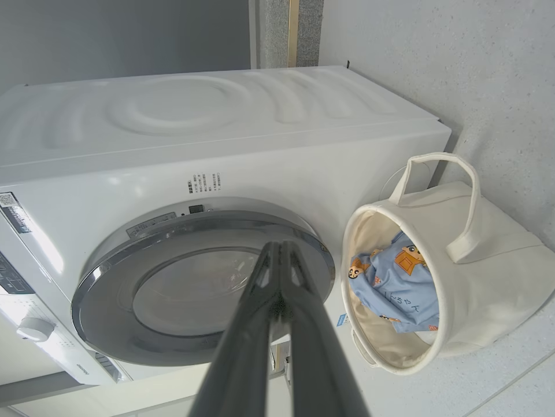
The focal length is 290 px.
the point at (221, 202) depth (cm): 47
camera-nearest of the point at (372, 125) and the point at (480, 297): point at (480, 297)
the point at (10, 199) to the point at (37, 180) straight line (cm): 5
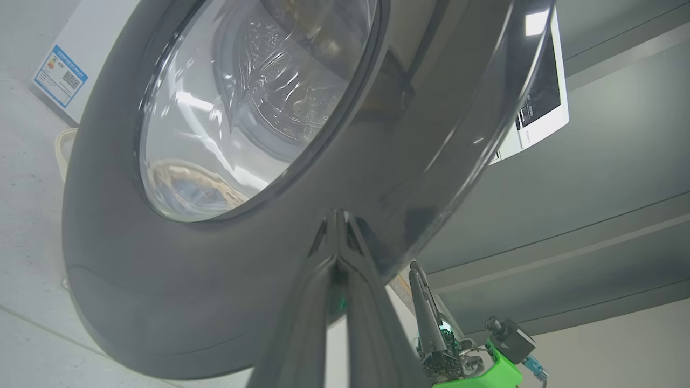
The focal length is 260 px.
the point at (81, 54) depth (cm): 40
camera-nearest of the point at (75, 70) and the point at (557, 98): point at (75, 70)
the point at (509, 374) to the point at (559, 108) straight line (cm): 72
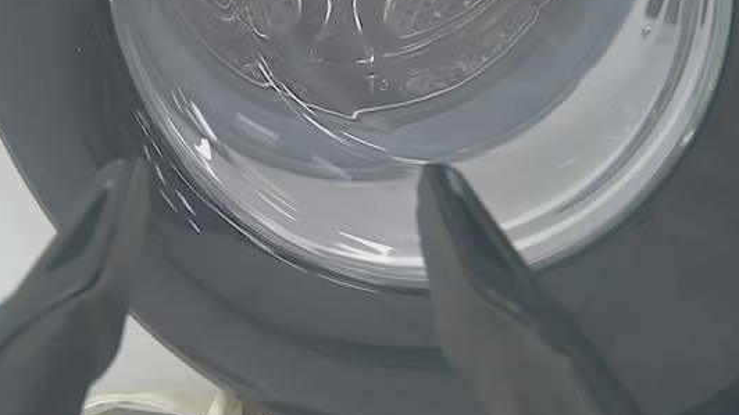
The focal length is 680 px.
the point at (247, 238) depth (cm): 47
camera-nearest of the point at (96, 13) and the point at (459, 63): point at (96, 13)
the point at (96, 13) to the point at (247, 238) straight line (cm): 18
